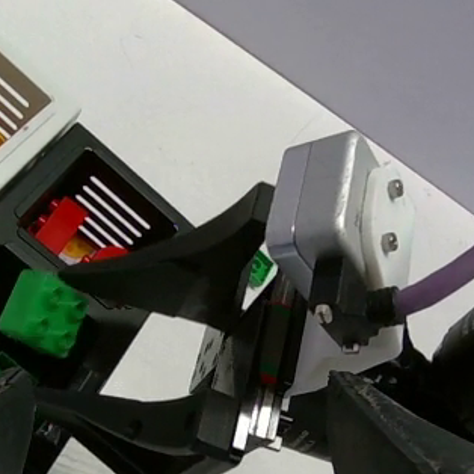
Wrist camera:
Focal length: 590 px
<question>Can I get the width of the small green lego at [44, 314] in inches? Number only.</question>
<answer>1.5</answer>
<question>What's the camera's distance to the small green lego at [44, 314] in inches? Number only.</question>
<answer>11.4</answer>
